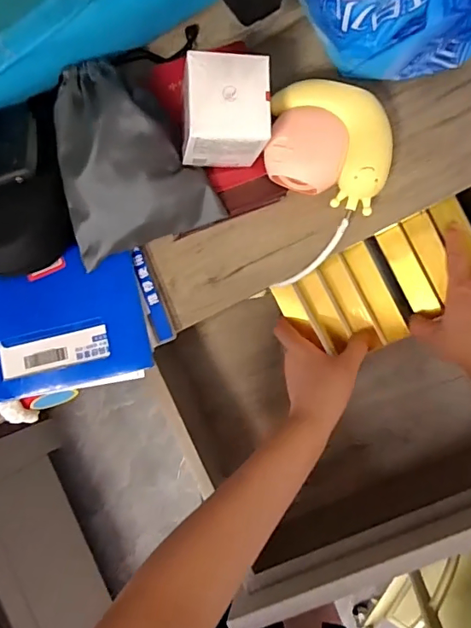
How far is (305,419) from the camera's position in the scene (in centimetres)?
43.8

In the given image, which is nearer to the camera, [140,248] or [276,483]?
[276,483]

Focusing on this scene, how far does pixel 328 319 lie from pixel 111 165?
25.9cm

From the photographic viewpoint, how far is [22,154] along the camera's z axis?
41.6 centimetres

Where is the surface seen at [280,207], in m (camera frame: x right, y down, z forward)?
(0.043, -0.103, 0.463)

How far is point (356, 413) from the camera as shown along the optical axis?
0.605 metres

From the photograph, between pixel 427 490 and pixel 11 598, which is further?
pixel 11 598

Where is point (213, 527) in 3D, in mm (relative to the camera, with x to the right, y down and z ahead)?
(-18, 174, 390)

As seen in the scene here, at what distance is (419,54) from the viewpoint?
41.1 centimetres

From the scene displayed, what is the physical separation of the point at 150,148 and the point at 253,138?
0.309ft

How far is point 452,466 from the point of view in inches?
23.02

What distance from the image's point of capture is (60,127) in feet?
1.398

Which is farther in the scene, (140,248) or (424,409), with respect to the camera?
(424,409)

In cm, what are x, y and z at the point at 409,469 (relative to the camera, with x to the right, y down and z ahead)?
(21.6, 19.3, 59.3)

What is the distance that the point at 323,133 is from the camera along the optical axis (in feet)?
1.328

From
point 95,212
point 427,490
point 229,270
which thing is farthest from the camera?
point 427,490

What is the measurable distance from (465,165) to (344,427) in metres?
0.336

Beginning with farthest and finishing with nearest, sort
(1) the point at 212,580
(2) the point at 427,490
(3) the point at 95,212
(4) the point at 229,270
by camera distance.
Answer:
(2) the point at 427,490
(4) the point at 229,270
(3) the point at 95,212
(1) the point at 212,580

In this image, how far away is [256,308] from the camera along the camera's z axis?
63.0 centimetres

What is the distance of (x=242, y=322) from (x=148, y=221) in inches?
9.19

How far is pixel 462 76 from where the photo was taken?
0.436m

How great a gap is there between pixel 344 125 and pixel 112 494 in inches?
43.62

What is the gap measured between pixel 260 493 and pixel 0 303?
0.310 metres
